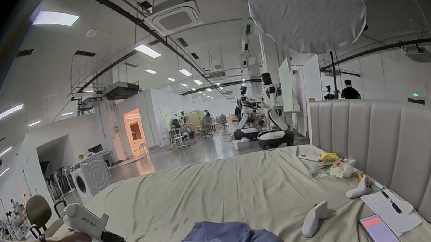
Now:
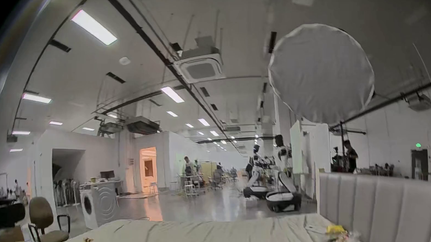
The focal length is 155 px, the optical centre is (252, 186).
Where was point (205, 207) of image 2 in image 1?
[197, 155]
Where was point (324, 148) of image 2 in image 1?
[315, 84]
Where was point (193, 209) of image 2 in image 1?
[185, 160]
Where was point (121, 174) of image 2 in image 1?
[109, 145]
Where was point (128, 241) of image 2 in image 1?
[120, 198]
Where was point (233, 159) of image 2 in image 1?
[221, 106]
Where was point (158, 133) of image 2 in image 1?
[139, 94]
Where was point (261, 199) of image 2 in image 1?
[253, 140]
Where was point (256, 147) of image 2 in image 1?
[243, 88]
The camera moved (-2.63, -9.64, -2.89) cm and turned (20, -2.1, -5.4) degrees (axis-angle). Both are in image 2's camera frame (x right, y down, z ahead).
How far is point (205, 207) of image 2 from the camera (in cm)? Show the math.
Same point in image 1: (197, 155)
Lens distortion: small
Corrected for the turn = (197, 155) rotated by (-20, 2.1, 5.4) degrees = (205, 205)
Shift in y = 205 - 207 = -2 px, too small to triangulate
Depth: about 394.8 cm
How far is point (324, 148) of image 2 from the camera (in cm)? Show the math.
Same point in image 1: (315, 84)
Lens distortion: too large to triangulate
Depth: about 280.9 cm
